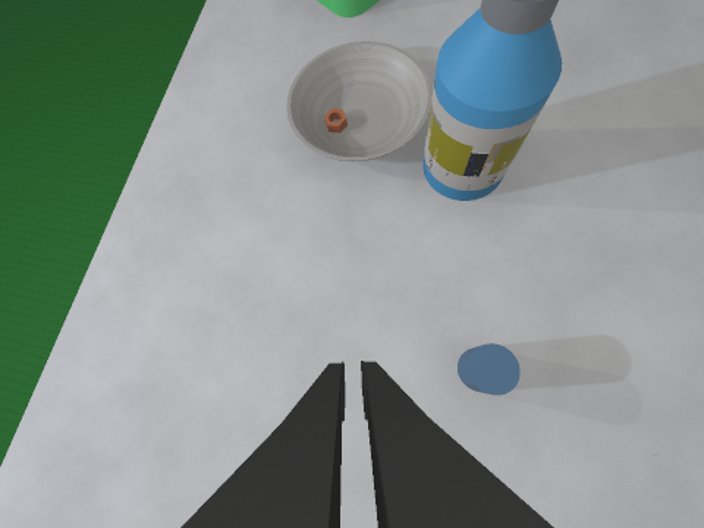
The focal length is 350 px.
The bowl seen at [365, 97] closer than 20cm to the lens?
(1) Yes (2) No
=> (2) No
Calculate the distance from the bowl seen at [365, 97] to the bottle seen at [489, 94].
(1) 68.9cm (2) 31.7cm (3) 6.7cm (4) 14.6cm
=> (4) 14.6cm
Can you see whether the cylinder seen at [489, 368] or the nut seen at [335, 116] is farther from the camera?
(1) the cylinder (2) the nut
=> (2) the nut
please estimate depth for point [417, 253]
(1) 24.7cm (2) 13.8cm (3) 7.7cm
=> (1) 24.7cm
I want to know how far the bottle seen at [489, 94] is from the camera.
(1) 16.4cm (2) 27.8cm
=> (1) 16.4cm
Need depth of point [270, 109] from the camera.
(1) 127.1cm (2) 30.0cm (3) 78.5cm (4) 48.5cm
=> (2) 30.0cm
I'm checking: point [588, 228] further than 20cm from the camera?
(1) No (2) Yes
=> (2) Yes
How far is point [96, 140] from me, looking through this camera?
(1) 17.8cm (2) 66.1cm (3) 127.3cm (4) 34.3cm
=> (3) 127.3cm
